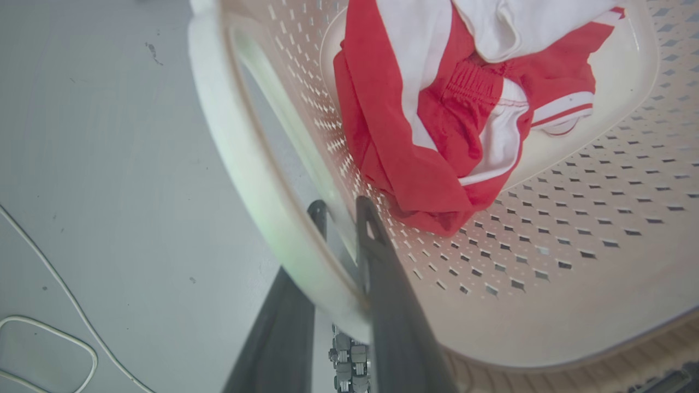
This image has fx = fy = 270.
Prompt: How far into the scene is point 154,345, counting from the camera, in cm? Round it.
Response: The camera is 50 cm from point 154,345.

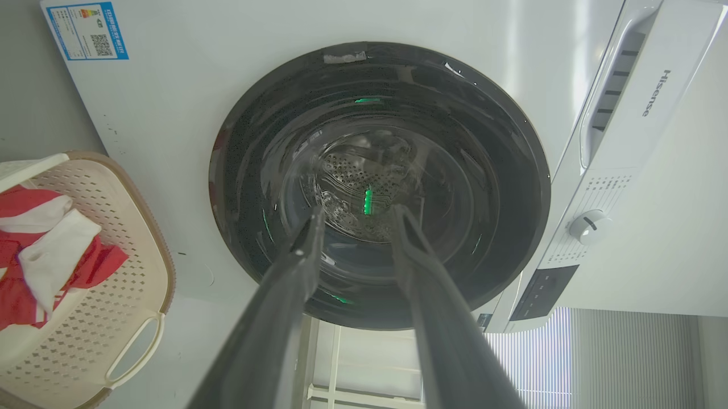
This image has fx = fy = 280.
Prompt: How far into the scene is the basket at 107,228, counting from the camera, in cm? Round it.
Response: The camera is 40 cm from the basket at 107,228.

